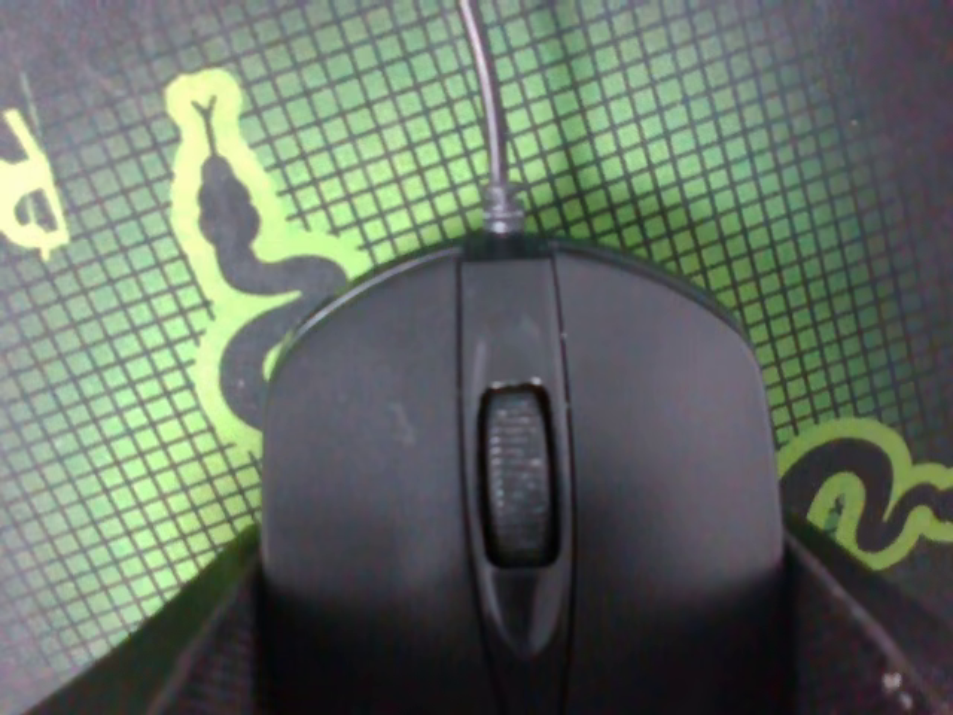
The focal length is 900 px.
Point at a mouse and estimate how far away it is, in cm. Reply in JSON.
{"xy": [523, 492], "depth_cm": 10.0}
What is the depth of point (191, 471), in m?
0.136
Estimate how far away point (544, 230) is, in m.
0.133
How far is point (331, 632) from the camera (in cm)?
10.0
